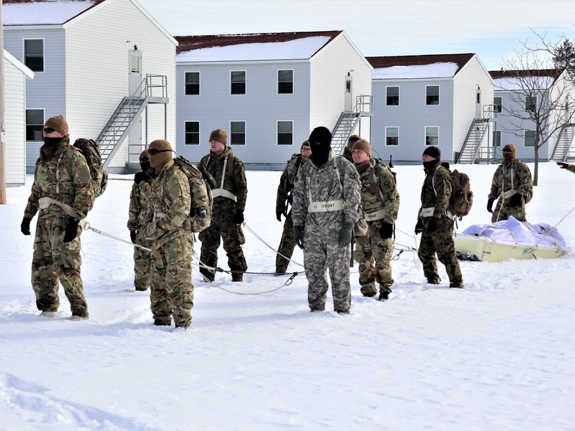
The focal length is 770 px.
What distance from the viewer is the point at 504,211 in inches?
521

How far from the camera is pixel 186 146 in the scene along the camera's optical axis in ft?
130

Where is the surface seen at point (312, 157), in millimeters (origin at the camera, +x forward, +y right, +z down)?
(7461, 243, -560)

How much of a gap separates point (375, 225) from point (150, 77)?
80.1 ft

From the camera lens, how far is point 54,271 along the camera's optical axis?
277 inches

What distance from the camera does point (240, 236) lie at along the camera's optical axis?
9610mm

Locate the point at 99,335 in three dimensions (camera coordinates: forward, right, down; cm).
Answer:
(661, -161, 103)

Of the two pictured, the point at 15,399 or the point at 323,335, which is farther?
the point at 323,335

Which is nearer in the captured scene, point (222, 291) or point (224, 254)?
point (222, 291)

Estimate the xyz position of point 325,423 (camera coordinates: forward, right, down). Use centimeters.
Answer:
(458, 23, 123)

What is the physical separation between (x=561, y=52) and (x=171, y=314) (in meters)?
25.8

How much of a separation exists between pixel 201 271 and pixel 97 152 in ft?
9.80

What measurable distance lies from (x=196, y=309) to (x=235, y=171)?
2.10m

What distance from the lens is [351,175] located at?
738cm

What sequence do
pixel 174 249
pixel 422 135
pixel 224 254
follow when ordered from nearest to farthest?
pixel 174 249 → pixel 224 254 → pixel 422 135

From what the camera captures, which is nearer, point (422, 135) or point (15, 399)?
point (15, 399)

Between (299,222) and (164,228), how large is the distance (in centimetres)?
150

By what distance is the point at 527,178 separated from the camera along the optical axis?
1269 cm

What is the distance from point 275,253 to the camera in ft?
40.1

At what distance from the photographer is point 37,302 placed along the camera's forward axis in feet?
23.9

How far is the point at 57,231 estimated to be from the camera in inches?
273

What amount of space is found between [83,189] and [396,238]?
8079mm

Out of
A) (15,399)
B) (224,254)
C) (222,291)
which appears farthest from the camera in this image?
(224,254)
